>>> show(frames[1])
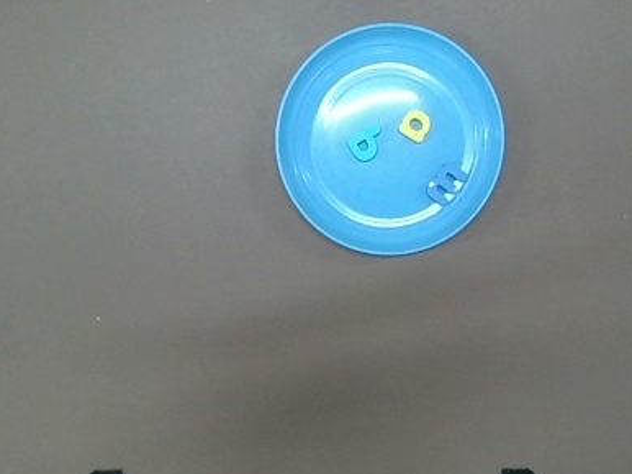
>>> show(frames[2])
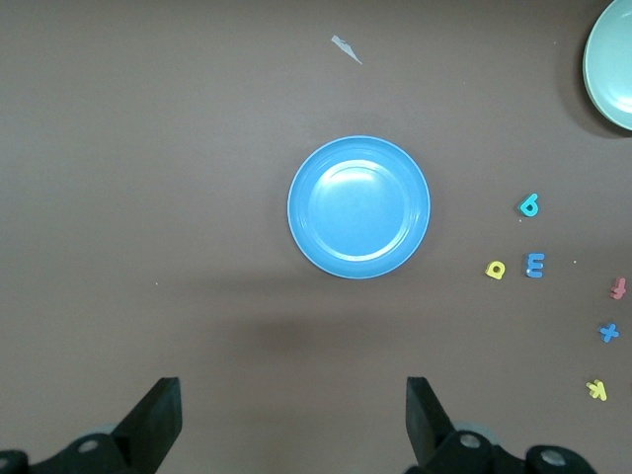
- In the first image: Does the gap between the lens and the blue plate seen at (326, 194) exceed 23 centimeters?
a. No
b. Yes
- b.
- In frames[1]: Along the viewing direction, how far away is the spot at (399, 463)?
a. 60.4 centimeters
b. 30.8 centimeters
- a.
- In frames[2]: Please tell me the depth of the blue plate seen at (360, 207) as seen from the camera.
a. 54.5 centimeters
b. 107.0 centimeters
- a.
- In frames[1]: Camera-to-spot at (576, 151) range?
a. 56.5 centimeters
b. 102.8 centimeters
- a.
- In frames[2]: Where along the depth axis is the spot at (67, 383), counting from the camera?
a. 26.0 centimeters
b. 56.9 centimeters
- b.
